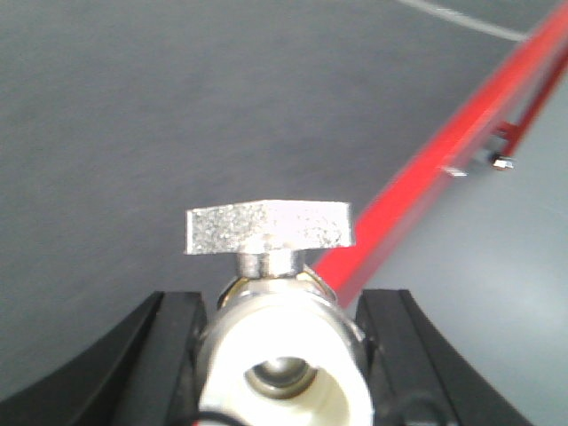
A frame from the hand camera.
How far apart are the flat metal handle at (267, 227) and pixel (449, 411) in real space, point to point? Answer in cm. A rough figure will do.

5 centimetres

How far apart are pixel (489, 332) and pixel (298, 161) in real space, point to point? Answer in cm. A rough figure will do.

129 centimetres

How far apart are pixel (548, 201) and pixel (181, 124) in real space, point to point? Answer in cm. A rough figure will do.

163 centimetres

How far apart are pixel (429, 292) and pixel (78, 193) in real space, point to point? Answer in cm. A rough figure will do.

139 centimetres

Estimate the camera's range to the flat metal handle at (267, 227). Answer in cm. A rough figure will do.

11 centimetres

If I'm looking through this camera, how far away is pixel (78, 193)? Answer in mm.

446 millimetres

